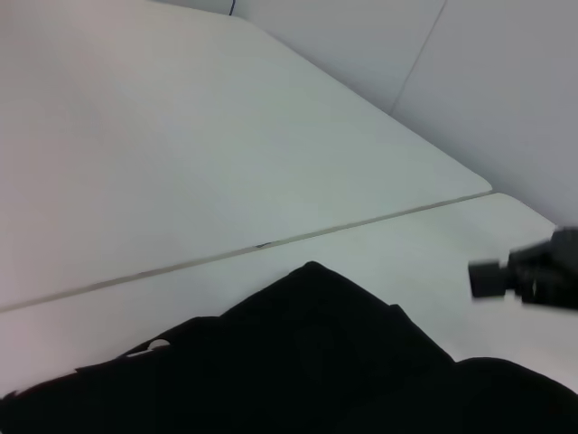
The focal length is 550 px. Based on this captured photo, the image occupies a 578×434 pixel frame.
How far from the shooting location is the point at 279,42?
983mm

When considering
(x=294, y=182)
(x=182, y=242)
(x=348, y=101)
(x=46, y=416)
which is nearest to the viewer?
(x=46, y=416)

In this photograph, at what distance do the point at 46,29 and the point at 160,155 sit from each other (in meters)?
0.268

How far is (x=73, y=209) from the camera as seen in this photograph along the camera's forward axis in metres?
0.381

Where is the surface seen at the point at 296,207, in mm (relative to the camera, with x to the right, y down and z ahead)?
(13, -12, 505)

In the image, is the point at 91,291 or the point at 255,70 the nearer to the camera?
the point at 91,291

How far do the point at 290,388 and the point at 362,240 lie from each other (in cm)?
21.7

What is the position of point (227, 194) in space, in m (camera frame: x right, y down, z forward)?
(-0.048, -0.022, 0.476)

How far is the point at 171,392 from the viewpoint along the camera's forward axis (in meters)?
0.275

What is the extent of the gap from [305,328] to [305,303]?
0.082ft

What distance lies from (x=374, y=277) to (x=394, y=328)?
7.8 centimetres

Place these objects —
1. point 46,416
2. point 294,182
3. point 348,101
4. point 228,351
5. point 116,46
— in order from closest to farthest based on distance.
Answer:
1. point 46,416
2. point 228,351
3. point 294,182
4. point 116,46
5. point 348,101

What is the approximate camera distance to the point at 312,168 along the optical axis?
1.939 ft

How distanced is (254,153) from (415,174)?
0.234 meters

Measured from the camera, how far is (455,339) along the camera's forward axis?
42.5 cm

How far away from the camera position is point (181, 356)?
0.296m

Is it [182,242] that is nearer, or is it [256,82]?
[182,242]

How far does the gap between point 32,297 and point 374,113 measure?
2.105 ft

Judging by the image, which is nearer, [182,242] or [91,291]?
[91,291]

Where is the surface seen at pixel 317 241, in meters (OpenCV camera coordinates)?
(0.030, 0.019, 0.469)

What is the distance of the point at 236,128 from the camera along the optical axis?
60.0 centimetres

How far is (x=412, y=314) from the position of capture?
0.430 metres

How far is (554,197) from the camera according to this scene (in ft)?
2.466
